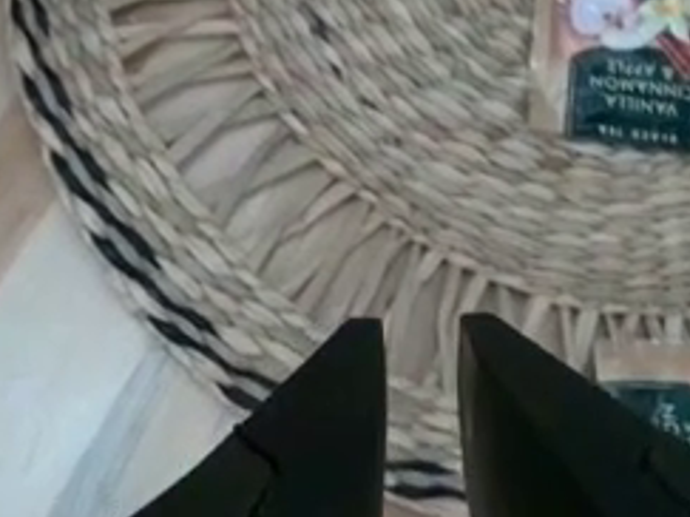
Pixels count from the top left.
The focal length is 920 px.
What's the as-the-crow-flies distance from the point at 415,95 to the point at 29,481?
a) 38.3 centimeters b) 14.8 centimeters c) 23.8 centimeters d) 61.7 centimeters
Answer:
b
What's the camera's distance to the point at 29,481?
a) 6.0 centimeters b) 11.8 centimeters c) 45.3 centimeters d) 23.1 centimeters
Answer:
d
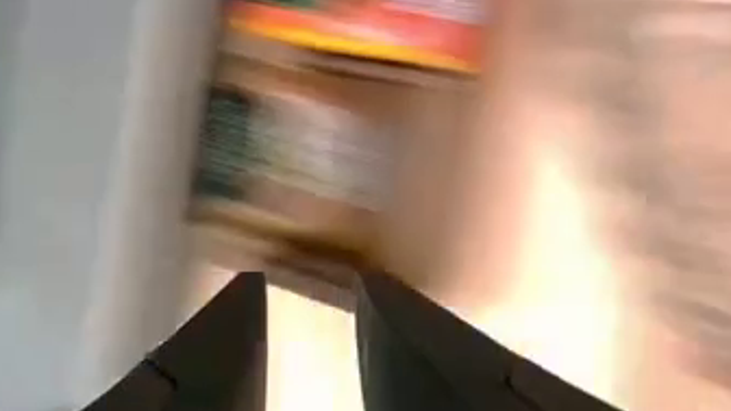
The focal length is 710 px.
What's the as-the-crow-flies distance from the point at 512,207 to the point at 716,148?
a) 3.7 centimeters b) 7.0 centimeters
Answer:
b
What's the camera's distance to the point at 512,207?
a) 43.9 centimeters b) 28.2 centimeters
Answer:
b
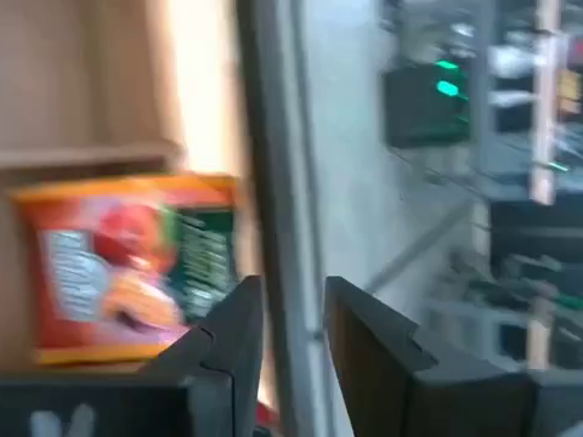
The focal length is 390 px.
What's the as-the-crow-flies distance from the point at 51,191 to the point at 447,265?
a) 132.6 centimeters b) 229.4 centimeters c) 76.6 centimeters d) 396.9 centimeters
Answer:
d
What's the camera's distance to the point at 452,118?
a) 230.8 centimeters b) 114.7 centimeters
Answer:
a
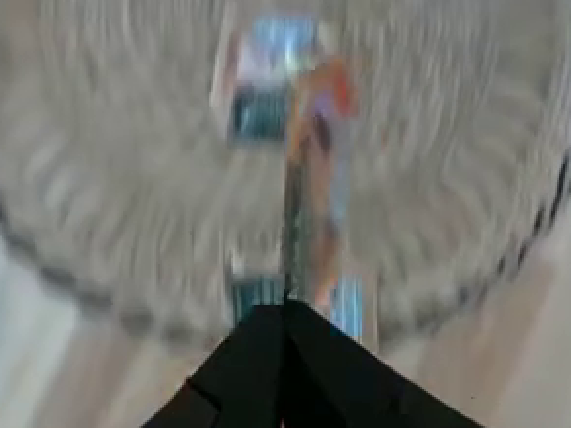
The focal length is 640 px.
What's the as-the-crow-flies distance from the point at 458,190 to the point at 452,163? Use cm.
Answer:
1.5 centimeters
What's the camera's distance to the point at 458,190?
a) 35.0 centimeters b) 17.0 centimeters
Answer:
a
